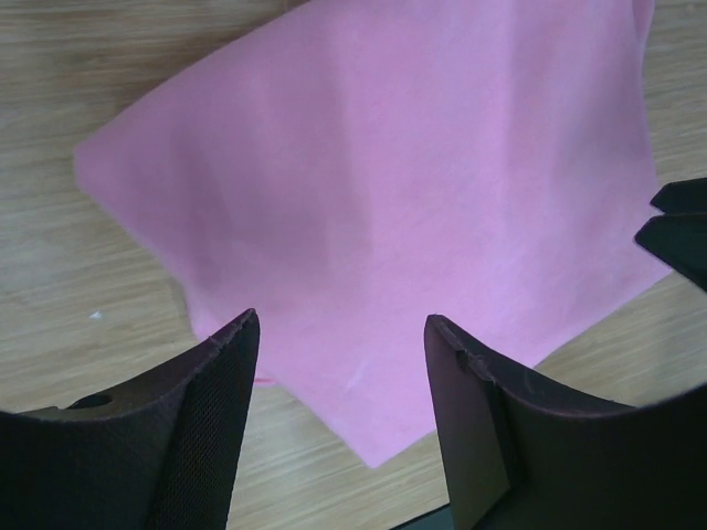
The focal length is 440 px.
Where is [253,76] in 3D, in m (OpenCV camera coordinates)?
(-0.035, -0.066, 0.149)

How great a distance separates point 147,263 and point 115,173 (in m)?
0.06

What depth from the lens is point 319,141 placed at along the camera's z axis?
0.17 m

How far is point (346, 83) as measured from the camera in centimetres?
16.3

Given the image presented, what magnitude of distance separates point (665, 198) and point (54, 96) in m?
0.26

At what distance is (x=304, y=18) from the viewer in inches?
6.03

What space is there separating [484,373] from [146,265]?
6.25 inches

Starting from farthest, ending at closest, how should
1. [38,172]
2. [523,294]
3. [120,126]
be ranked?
[523,294] → [38,172] → [120,126]

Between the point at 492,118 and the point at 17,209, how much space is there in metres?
0.20

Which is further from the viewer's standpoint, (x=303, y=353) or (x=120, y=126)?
(x=303, y=353)

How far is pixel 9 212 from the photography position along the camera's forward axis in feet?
0.54

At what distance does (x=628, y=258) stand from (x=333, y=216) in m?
0.20

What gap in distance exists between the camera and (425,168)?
192 mm

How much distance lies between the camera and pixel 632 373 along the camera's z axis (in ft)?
1.33

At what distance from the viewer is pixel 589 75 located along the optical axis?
20.3cm

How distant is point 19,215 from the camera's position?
0.543ft

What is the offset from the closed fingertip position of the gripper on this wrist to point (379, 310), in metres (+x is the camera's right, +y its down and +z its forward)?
(0.016, 0.003, 0.063)

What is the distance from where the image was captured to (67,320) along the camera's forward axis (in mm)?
190

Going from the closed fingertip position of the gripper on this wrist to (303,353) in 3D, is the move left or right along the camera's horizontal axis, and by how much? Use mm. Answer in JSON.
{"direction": "left", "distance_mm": 21}

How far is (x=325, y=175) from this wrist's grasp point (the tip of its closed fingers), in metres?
0.06

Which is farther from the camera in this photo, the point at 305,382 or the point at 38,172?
the point at 305,382

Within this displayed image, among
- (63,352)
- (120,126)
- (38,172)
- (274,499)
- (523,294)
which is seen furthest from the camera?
(274,499)

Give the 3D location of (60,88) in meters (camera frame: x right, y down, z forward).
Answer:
(-0.105, -0.064, 0.154)

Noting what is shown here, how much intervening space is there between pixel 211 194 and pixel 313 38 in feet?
0.22

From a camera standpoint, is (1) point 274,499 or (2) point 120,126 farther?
(1) point 274,499

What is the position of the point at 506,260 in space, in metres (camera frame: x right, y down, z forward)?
(0.081, -0.004, 0.232)

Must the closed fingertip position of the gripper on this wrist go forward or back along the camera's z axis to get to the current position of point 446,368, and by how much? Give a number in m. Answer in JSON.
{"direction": "back", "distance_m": 0.032}
